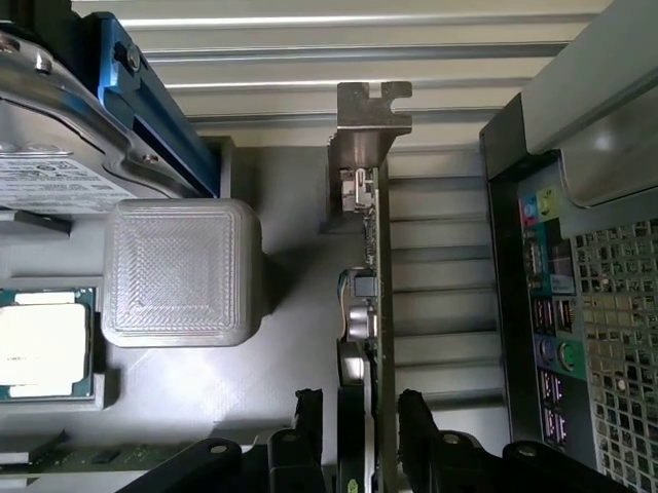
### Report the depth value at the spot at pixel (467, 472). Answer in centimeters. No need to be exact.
approximately 9 centimeters

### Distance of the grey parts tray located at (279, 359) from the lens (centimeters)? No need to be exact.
approximately 21 centimeters

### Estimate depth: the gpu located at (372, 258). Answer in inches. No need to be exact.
approximately 6 inches

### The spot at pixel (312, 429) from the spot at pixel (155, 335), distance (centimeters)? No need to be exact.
approximately 6 centimeters

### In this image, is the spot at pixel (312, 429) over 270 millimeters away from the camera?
no

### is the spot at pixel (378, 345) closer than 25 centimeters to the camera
yes

